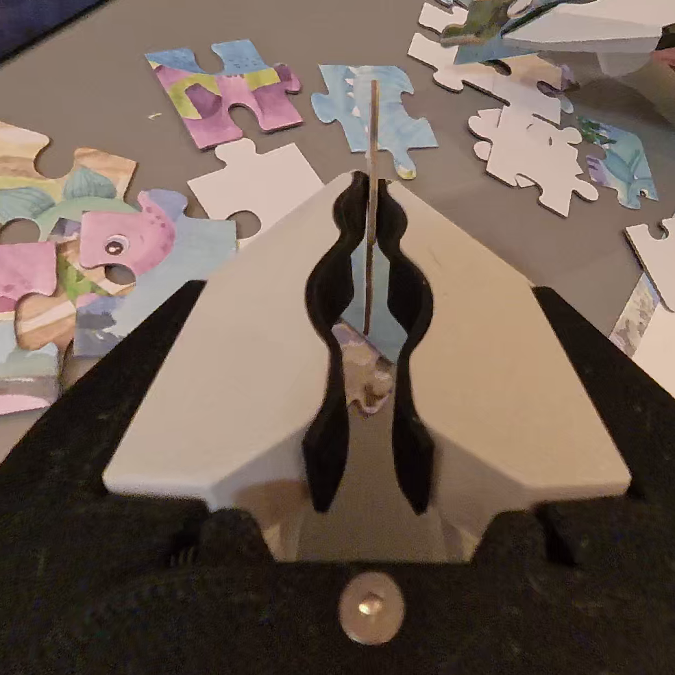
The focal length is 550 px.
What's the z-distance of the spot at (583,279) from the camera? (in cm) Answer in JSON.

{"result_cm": 24.0}

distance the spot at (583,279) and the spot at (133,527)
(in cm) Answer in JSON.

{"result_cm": 22.4}

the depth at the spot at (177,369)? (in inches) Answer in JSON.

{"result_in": 3.3}

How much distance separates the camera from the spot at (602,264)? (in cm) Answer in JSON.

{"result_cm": 24.8}

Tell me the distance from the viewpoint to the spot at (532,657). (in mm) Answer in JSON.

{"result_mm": 52}

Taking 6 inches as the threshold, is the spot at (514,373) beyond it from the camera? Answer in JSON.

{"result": false}

